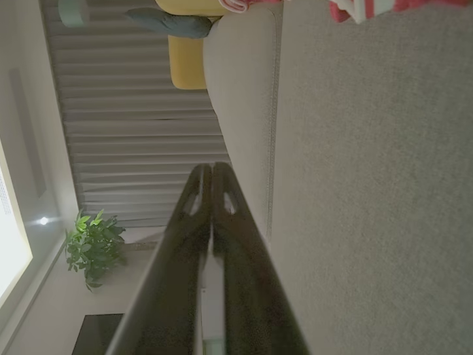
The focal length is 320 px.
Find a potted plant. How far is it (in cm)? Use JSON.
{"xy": [93, 242], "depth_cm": 356.6}
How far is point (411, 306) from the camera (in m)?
0.171
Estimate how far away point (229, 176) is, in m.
0.095
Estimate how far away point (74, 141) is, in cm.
400.8
